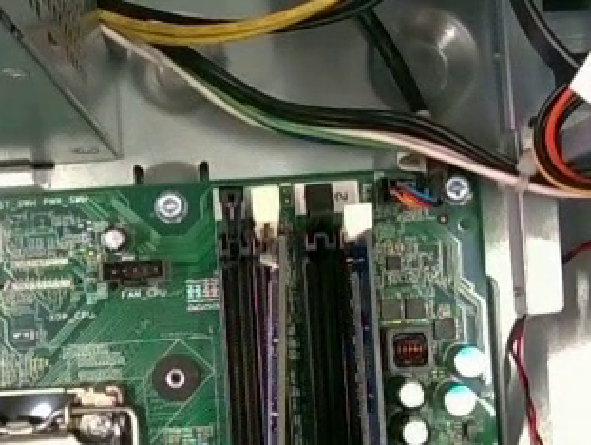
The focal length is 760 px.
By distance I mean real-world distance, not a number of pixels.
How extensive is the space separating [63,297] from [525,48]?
5.45 inches

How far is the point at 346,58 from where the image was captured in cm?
21.2

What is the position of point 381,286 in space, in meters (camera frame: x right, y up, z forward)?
(0.021, -0.016, 0.194)

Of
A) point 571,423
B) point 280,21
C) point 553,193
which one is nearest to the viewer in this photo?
point 280,21

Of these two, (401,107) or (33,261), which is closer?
(33,261)

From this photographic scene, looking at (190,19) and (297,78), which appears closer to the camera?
(190,19)

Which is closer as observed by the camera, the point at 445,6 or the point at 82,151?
the point at 82,151

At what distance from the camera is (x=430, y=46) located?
214 mm

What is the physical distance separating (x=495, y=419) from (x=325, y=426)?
45mm

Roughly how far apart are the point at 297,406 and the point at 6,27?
0.112 meters

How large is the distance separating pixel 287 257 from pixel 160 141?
0.165 ft

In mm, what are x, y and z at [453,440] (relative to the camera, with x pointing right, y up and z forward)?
(40, -55, 190)

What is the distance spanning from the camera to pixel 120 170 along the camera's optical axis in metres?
0.203

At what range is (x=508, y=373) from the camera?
0.202 m

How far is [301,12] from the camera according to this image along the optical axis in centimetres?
16.4

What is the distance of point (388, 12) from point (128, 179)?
84 millimetres

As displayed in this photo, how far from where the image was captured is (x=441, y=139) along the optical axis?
0.631 feet

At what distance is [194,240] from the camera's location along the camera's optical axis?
7.56 inches

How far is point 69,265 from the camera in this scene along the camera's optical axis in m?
0.189

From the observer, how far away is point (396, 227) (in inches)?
7.74

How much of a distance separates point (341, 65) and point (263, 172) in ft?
0.119

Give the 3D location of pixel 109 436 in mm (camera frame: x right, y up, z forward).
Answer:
(-47, -54, 182)

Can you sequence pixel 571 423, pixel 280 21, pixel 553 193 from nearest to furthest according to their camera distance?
1. pixel 280 21
2. pixel 553 193
3. pixel 571 423
